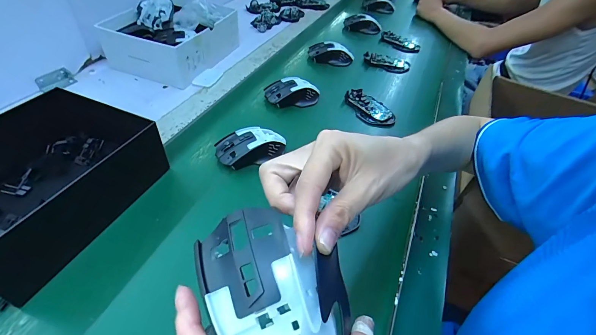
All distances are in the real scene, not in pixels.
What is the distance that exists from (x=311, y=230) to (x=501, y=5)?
1.23 meters

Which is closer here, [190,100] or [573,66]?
[190,100]

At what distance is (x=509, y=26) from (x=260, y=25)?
0.65m

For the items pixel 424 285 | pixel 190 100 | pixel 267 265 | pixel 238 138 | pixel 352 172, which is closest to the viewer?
pixel 267 265

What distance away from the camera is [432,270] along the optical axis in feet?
1.25

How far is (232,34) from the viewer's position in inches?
29.34

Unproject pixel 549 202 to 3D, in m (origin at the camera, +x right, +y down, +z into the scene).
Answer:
(0.227, 0.032, 0.272)

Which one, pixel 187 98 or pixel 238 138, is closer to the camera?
pixel 238 138

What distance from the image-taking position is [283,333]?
157 millimetres

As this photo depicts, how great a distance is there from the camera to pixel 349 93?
63.1cm

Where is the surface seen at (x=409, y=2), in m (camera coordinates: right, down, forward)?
(0.406, -0.601, 1.095)

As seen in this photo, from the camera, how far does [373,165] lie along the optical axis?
20.5cm

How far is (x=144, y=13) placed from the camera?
67.6 centimetres

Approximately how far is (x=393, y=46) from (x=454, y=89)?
0.21m

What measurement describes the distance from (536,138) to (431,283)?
199mm

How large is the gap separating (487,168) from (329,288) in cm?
25.2

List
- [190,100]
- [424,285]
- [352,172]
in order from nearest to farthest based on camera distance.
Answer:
[352,172], [424,285], [190,100]

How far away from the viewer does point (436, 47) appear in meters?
0.85

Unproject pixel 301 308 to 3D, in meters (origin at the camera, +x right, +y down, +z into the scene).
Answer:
(0.002, 0.075, 0.160)

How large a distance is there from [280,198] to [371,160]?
67 mm

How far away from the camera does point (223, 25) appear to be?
2.308 feet

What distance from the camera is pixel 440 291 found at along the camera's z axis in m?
0.36

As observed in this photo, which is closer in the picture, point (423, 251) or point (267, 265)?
point (267, 265)
